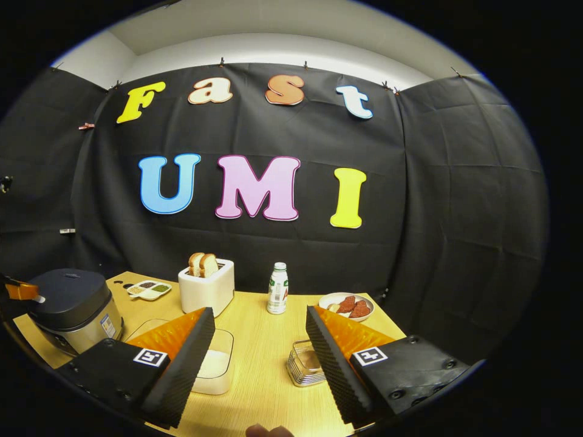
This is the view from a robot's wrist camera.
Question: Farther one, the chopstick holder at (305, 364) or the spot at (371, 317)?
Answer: Looks like the spot at (371, 317).

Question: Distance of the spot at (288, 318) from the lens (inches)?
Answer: It's roughly 22.0 inches from the lens.

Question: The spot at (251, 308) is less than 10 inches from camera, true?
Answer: No

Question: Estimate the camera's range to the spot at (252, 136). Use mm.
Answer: It's roughly 820 millimetres from the lens.

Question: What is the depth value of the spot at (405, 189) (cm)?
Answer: That's 96.1 centimetres.

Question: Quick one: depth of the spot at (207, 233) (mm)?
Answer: Close to 799 millimetres.

